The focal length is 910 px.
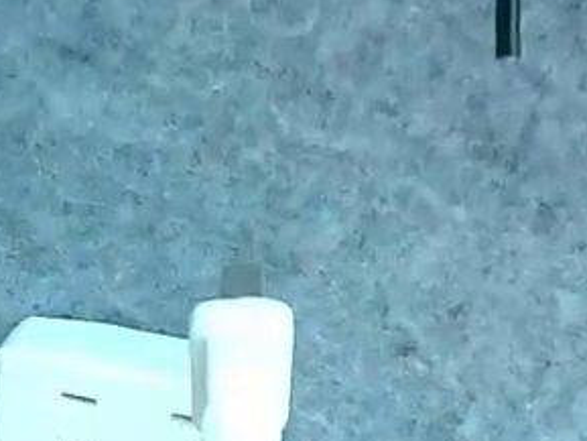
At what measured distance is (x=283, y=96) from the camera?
18.0 cm

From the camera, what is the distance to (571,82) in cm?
17.8

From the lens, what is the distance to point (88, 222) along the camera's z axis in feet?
0.618

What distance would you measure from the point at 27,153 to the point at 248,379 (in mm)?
84

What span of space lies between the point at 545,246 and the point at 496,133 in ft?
0.086

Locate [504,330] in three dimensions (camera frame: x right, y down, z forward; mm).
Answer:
(45, 23, 194)

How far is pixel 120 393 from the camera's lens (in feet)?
0.585

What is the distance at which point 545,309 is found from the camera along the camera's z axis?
0.192 metres

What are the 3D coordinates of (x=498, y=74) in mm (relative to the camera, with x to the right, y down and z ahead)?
(39, -27, 177)

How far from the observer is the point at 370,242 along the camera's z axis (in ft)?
0.617

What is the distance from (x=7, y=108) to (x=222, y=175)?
1.70 inches

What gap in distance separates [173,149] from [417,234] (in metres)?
0.052

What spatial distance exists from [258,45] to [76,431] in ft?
0.276

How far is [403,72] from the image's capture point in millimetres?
178

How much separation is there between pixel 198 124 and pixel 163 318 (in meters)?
0.042

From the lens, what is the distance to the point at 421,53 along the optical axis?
0.580ft

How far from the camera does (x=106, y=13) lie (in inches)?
6.93

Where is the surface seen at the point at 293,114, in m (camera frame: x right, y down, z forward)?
(0.000, -0.020, 0.181)
